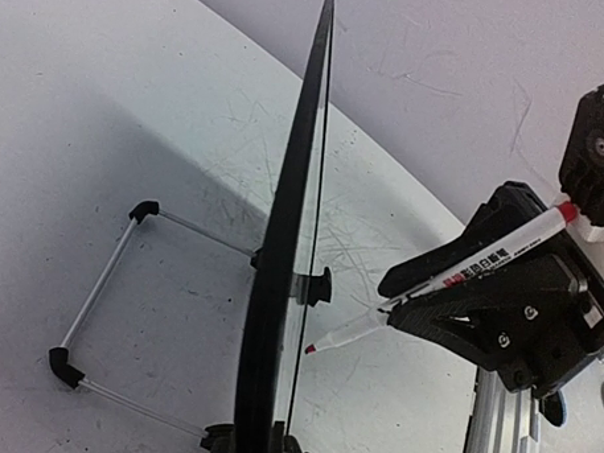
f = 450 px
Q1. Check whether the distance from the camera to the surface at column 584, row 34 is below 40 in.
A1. Yes.

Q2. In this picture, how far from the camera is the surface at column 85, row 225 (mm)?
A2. 295 mm.

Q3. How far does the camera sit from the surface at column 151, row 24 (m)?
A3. 0.558 m.

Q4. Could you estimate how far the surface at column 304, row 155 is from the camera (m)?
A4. 0.091 m.

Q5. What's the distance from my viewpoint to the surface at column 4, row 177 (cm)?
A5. 27.5 cm.

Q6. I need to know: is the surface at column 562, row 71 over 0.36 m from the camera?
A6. Yes.

